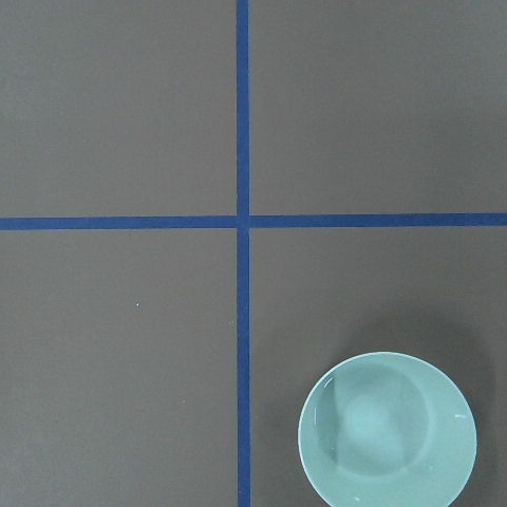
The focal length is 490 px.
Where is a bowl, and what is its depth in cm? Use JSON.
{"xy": [387, 437], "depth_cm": 37.9}
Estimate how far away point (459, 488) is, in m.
0.34
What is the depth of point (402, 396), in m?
0.38
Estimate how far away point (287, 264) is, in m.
0.39
